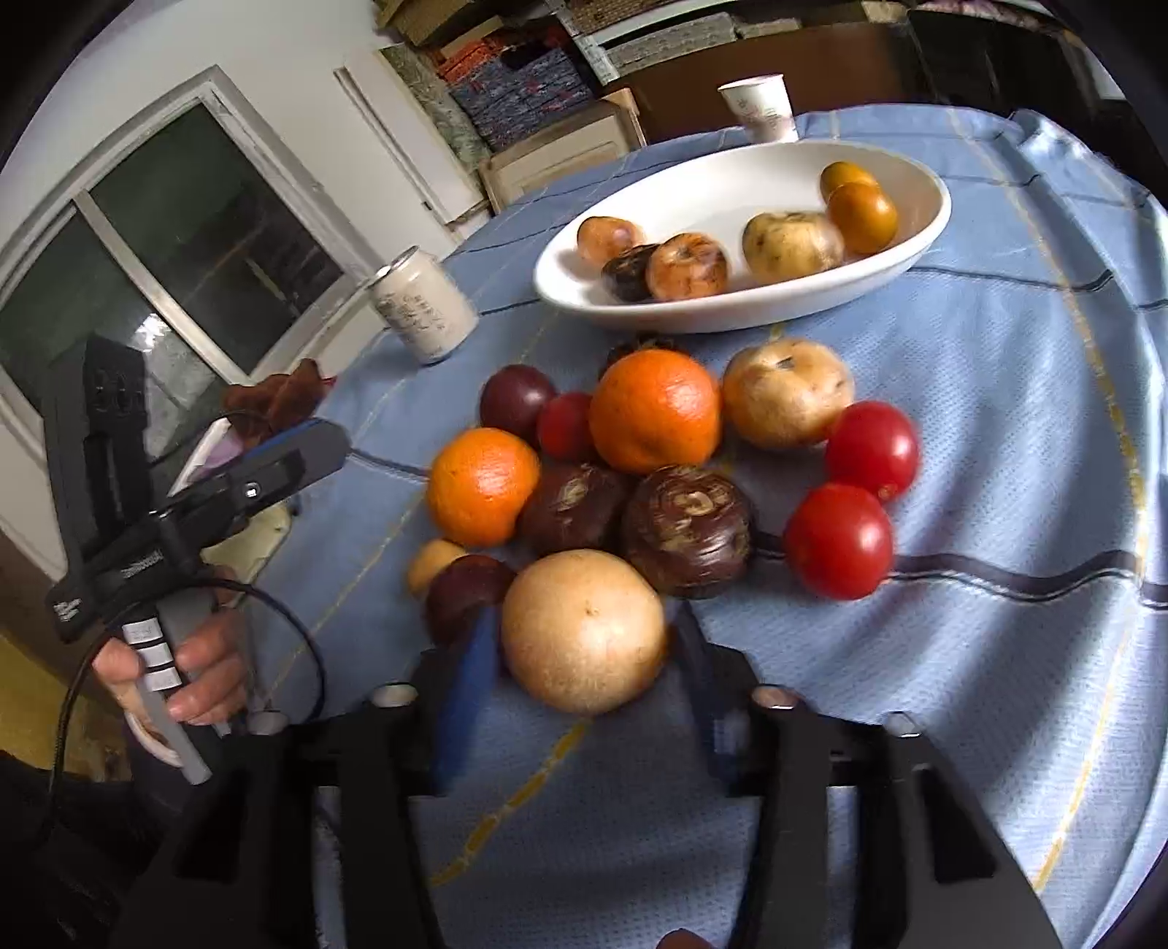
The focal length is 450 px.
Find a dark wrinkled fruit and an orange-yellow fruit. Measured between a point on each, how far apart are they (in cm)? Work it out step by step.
Dark wrinkled fruit: pixel (687, 518), depth ≈ 12.0 cm
Orange-yellow fruit: pixel (484, 476), depth ≈ 15.6 cm
Difference across the image ≈ 6.5 cm
Depth difference = 15.6 − 12.0 = 3.6 cm
Distance = √(difference across the image² + depth difference²) = √(6.5² + 3.6²) = 7.4 cm
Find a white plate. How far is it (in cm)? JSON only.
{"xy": [715, 193], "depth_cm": 28.1}
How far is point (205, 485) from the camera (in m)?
0.104
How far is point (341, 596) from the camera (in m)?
0.219
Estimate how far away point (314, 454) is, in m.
0.134
